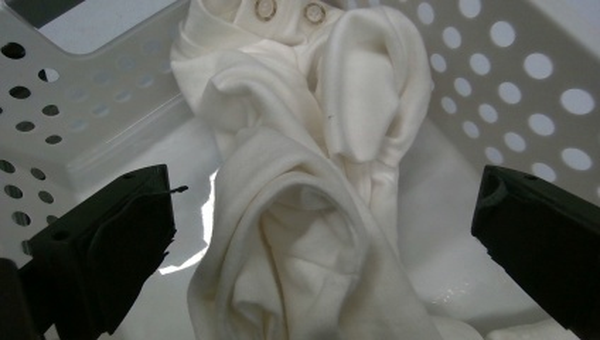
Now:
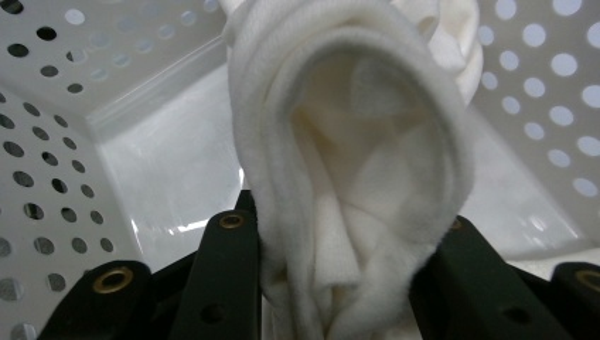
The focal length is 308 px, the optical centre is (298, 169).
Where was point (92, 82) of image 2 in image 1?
[73, 132]
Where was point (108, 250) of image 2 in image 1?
hidden
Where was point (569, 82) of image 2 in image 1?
[552, 142]
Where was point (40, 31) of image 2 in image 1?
[14, 91]
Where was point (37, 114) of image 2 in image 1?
[12, 170]
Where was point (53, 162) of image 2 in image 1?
[27, 220]
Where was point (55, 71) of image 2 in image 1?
[34, 125]
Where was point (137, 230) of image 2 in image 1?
hidden
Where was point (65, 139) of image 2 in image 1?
[44, 192]
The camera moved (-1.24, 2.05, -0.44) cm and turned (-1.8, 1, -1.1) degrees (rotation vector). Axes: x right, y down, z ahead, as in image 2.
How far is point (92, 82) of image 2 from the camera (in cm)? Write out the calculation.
In image 1: (73, 132)
Lens distortion: small
Corrected for the turn = (73, 132) rotated by (1.8, -1, 1.1) degrees = (64, 117)
Parallax in y = 117 - 82 = 35 px
Pixels from centre = 117 - 169 = -52 px
Depth = (focal length × move down - pixels from centre × move ahead) / parallax = (308 × 2.05 - (-52) × (-0.44)) / 35 = (631.4 - 22.88) / 35 = 608.52 / 35 = 17.4 cm
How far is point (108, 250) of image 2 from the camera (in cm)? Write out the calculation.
In image 1: hidden, so can't triangulate
Depth by eye ≈ 14.4 cm
